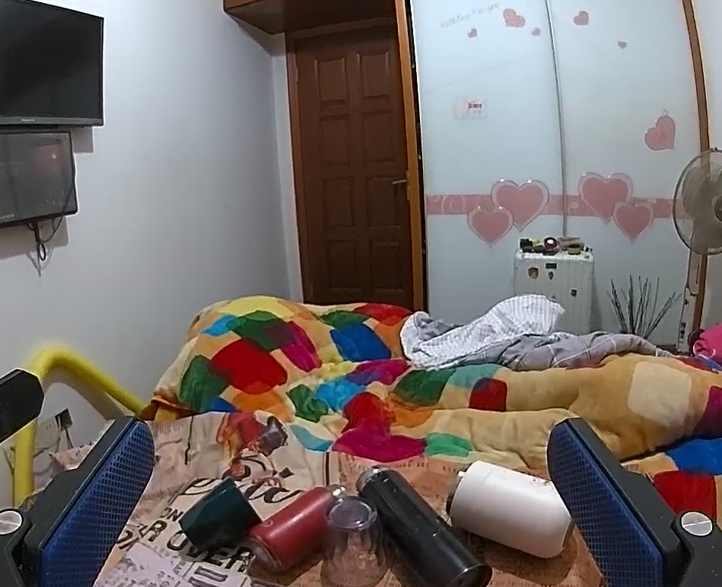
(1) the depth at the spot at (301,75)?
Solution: 116.0 inches
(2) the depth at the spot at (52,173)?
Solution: 50.1 inches
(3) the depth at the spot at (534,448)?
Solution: 30.0 inches
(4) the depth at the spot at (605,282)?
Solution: 83.8 inches
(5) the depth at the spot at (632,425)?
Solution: 27.9 inches
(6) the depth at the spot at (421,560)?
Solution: 16.3 inches
